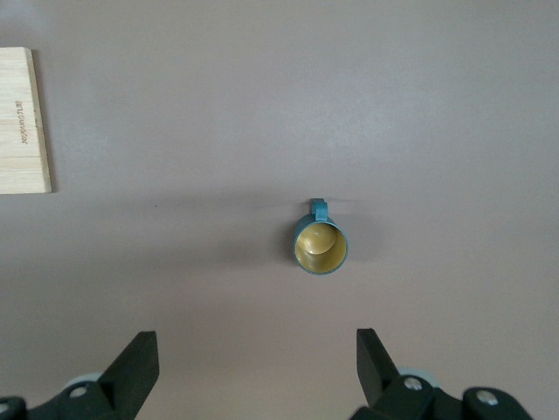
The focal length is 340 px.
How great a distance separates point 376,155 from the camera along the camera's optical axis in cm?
57.1

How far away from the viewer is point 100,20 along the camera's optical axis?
0.549m

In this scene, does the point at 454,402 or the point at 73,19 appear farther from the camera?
the point at 73,19

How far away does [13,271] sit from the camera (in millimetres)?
627

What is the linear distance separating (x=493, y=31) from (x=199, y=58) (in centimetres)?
47.4

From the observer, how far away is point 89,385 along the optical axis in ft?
0.353

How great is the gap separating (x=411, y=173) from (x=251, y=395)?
51.3cm

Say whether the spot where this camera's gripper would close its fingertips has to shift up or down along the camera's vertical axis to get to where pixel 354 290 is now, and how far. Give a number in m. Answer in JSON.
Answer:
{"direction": "down", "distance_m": 0.083}

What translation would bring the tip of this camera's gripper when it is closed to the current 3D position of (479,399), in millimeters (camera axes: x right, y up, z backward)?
(67, 6, 68)

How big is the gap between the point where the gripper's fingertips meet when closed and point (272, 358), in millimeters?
526

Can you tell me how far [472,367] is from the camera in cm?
63.0

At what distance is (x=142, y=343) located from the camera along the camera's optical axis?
0.460 feet

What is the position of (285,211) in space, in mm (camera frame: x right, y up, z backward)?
(6, 0, -592)

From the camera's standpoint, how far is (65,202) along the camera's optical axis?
1.976 feet

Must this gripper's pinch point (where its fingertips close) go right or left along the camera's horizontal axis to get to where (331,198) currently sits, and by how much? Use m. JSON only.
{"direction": "right", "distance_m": 0.097}

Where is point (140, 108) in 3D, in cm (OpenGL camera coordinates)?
(-24.0, 17.4, -57.1)

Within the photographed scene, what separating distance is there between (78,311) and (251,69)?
1.798ft

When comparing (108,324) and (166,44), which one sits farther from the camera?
(108,324)

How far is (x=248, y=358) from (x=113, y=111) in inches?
20.00

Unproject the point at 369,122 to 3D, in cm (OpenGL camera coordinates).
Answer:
(14.7, 14.7, -56.2)

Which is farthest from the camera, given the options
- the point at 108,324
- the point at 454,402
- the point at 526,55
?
the point at 108,324

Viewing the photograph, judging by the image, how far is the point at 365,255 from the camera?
23.67 inches

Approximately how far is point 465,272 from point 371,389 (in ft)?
1.820

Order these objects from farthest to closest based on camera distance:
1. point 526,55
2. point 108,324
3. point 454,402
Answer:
1. point 108,324
2. point 526,55
3. point 454,402

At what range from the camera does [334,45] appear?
543 mm

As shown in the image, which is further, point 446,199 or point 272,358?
point 272,358

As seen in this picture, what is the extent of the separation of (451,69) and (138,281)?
0.654m
